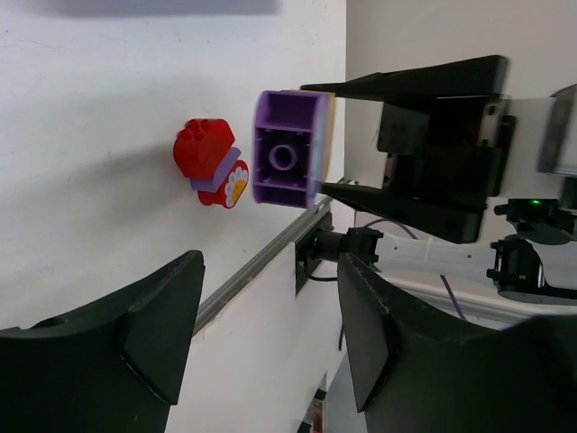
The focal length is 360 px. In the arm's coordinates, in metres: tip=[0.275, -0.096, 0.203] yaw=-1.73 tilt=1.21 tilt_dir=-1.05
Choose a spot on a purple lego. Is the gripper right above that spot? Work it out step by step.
Purple lego: pixel (209, 185)
Where the gripper would land: (11, 213)
Gap right in the picture ~ 0.177 m
Gap up in the picture ~ -0.005 m, ignoring height (the point only appears above the landing spot because of the viewpoint)
Picture right, in the arm's axes = (cos(yaw), sin(yaw)) = (cos(-1.73), sin(-1.73)) = (-0.159, -0.987)
Picture up, in the arm's axes = (-sin(yaw), cos(yaw)) = (0.987, -0.159)
Move = gap right * picture right + gap up * picture up = 0.177 * (-0.159, -0.987) + (-0.005) * (0.987, -0.159) = (-0.033, -0.174) m
Target = tip + move = (0.275, -0.096) + (-0.033, -0.174) = (0.242, -0.270) m
Length of the move = sqrt((-0.033)**2 + (-0.174)**2) = 0.177 m
Lined up (within 0.02 m)? 0.177 >= 0.02, so no
